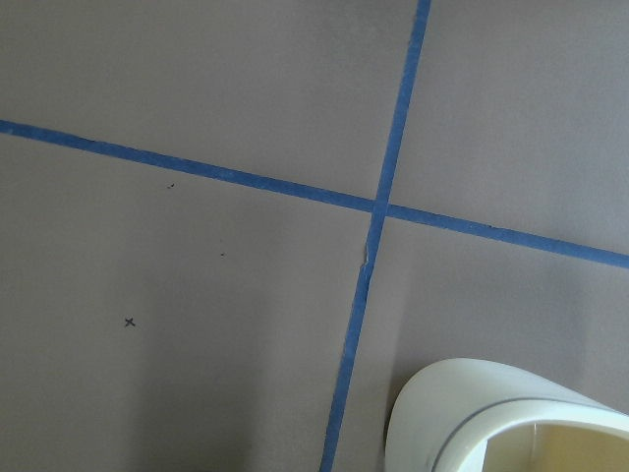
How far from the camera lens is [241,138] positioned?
349 millimetres

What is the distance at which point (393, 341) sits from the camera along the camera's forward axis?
0.345 metres

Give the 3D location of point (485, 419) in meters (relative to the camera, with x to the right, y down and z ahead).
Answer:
(0.080, 0.087, 0.215)

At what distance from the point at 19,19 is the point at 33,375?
0.273 metres

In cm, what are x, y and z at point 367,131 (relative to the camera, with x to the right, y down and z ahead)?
(4.0, -8.0, 35.1)

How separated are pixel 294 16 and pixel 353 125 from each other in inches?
3.83

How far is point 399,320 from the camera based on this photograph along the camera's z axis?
346mm

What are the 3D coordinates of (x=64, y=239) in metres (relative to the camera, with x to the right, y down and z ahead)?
(-0.190, 0.004, 0.342)

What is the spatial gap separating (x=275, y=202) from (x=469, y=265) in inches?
6.16

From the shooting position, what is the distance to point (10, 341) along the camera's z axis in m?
0.339

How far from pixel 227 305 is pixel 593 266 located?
0.283 metres

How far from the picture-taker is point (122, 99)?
0.348 m

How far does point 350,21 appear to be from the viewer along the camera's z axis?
35.5 centimetres

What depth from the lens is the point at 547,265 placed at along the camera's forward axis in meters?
0.351

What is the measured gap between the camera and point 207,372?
0.341 m

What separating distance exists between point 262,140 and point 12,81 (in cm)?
19.7

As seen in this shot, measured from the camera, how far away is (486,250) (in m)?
0.350

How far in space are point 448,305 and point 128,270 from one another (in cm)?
24.4
